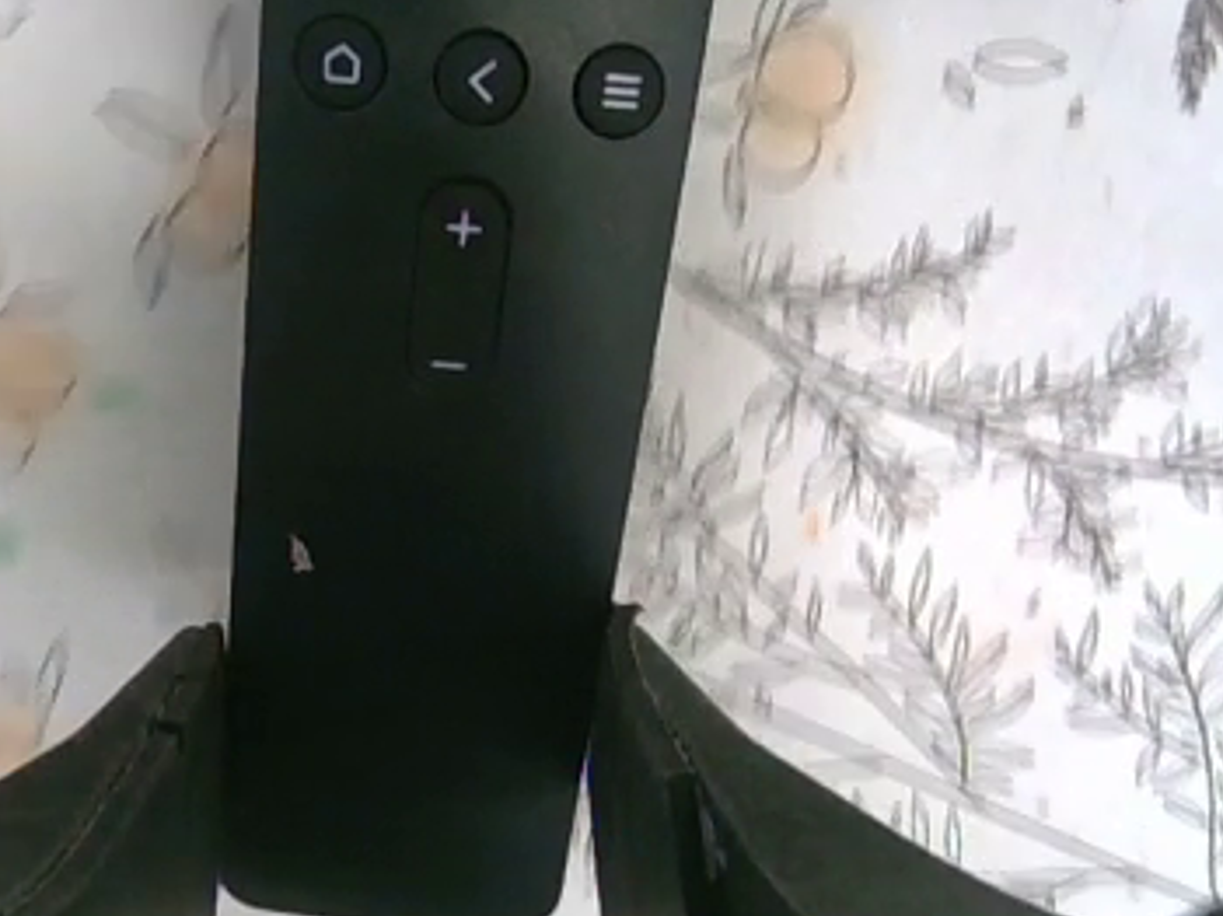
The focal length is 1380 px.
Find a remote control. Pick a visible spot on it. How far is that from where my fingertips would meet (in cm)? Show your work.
Where the fingertips would meet: pixel (414, 657), depth ~ 14.9 cm
Remote control: pixel (462, 260), depth ~ 12.2 cm
Ahead = object depth - fingertip depth = 12.2 - 14.9 = -2.7 cm
Right of the fingertips ~ 0.5 cm
Down from the fingertips ~ -3.9 cm
Distance = sqrt(ahead**2 + right**2 + down**2) = sqrt((-2.7)**2 + 0.5**2 + (-3.9)**2) = 4.8 cm
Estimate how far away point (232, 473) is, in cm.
16.7
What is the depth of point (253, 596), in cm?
13.5
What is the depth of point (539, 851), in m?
0.15
